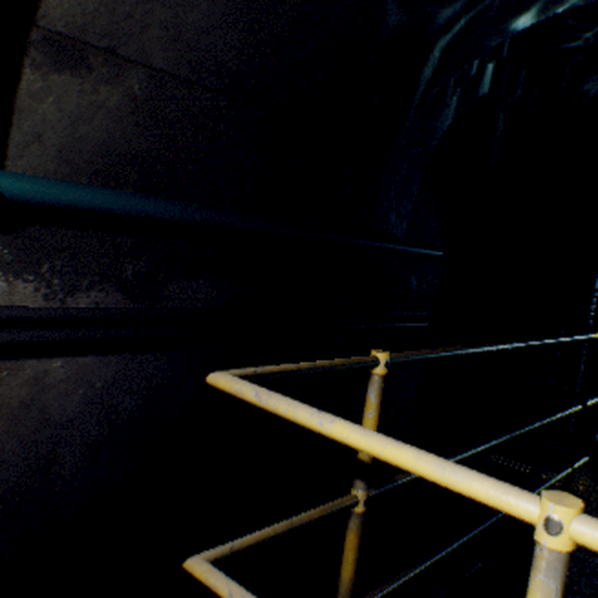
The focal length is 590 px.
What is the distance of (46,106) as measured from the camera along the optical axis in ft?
7.95

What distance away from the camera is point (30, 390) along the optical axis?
2.66 m

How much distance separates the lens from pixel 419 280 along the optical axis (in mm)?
5375

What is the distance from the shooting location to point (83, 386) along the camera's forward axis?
2.83 meters

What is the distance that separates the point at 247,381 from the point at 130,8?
1750 mm

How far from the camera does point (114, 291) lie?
9.29 ft

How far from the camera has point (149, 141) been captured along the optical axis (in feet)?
9.04

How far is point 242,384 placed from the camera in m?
1.46

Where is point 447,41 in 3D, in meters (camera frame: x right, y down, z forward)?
(0.96, -1.64, 3.61)

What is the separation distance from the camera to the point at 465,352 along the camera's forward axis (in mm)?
2453

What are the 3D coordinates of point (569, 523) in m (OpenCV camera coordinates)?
(0.44, 0.36, 0.90)

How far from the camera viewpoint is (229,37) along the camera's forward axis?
2.79m

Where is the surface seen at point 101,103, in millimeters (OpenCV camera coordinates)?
(-813, -828, 2561)
